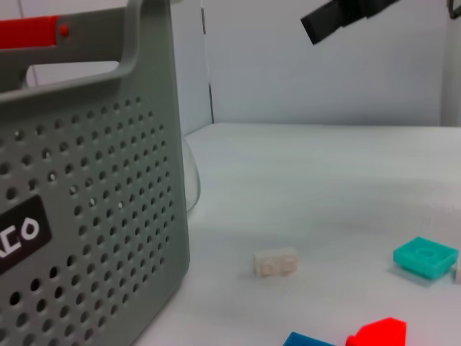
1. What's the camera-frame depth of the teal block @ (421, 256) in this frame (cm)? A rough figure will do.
About 31 cm
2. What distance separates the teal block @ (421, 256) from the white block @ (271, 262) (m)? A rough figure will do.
About 0.11 m
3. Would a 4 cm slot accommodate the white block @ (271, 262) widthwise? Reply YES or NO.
YES
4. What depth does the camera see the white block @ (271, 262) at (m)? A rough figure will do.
About 0.32 m
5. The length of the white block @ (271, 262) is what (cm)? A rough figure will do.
About 3 cm
